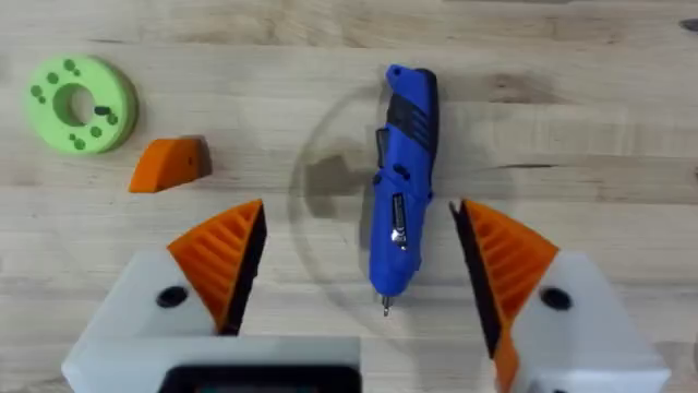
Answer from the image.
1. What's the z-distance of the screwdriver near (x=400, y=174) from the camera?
Looks like 34.2 cm.
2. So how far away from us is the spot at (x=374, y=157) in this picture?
37.9 cm, roughly.
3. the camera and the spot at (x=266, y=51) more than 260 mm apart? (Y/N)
Y
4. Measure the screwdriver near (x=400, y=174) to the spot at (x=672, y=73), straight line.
Straight line: 27.2 cm.
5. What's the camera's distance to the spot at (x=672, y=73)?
I'd say 36.8 cm.
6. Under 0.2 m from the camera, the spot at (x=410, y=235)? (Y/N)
N
